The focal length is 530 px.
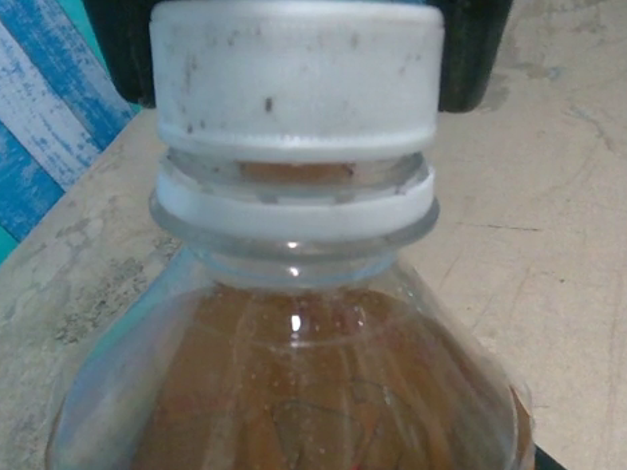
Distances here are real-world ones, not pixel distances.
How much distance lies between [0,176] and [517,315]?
61.4 cm

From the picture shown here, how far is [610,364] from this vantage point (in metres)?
0.238

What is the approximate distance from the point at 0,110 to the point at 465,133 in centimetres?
55.7

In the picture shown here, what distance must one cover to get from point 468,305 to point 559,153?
0.140m

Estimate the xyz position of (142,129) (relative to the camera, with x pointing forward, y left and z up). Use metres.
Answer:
(0.744, 0.244, 0.151)

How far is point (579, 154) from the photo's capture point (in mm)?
348

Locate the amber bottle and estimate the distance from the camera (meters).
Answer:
[292,422], 0.054 meters

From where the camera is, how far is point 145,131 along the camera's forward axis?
729 millimetres

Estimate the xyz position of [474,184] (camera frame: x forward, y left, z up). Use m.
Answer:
(0.369, -0.113, 0.035)

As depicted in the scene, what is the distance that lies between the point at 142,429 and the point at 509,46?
520mm

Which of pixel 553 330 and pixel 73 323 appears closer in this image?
pixel 553 330

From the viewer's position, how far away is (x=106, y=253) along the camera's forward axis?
0.512 m

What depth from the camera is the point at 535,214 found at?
1.066 feet

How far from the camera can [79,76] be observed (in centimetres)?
73.9

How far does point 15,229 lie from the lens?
63.6 cm

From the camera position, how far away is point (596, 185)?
0.322 m

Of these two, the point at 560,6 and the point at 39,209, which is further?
the point at 39,209

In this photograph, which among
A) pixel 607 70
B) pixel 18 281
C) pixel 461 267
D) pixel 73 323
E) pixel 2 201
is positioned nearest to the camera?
pixel 461 267
